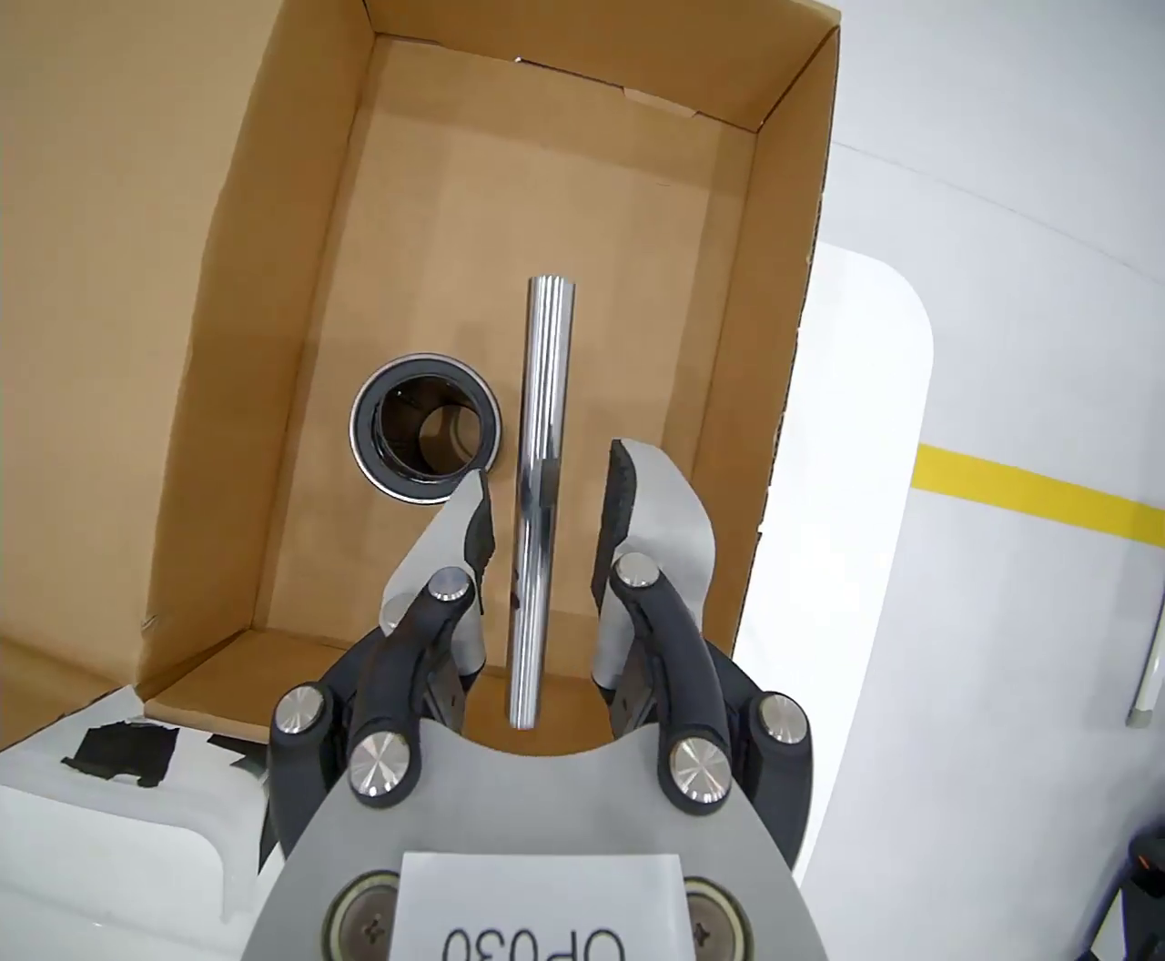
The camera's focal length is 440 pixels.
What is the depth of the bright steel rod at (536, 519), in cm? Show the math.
Physical size ≈ 13.9 cm
Edge pixels: (524, 730), (552, 275)
Size in the image = √((552 − 524)² + (730 − 275)²) = 456 px
Distance = focal length × physical size ÷ size in the image = 440 × 13.9 ÷ 456 = 13.4 cm
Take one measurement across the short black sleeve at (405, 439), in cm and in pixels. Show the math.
Physical size ≈ 5.0 cm
Edge pixels: (361, 471), (485, 382)
Size in the image = √((485 − 361)² + (471 − 382)²) = 153 px
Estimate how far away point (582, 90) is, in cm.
21.0
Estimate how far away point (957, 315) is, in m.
0.926
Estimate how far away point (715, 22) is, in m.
0.168
